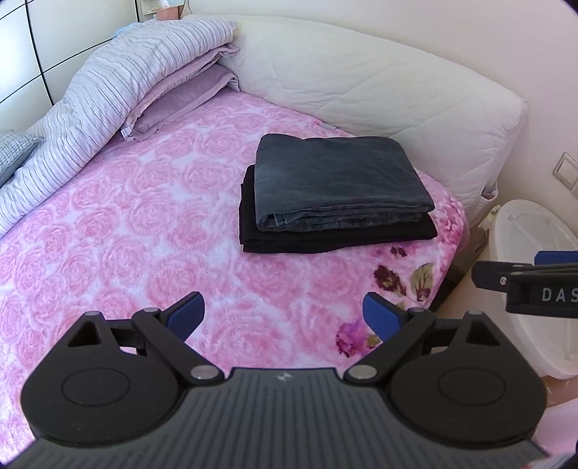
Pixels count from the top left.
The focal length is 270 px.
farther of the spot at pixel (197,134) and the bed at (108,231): the spot at pixel (197,134)
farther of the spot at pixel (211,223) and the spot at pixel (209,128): the spot at pixel (209,128)
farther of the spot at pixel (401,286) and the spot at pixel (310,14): the spot at pixel (310,14)
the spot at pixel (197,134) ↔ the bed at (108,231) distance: 13.6 inches
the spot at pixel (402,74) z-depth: 18.6 inches
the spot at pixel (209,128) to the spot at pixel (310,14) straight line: 18.6 inches
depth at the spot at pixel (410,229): 17.0 inches
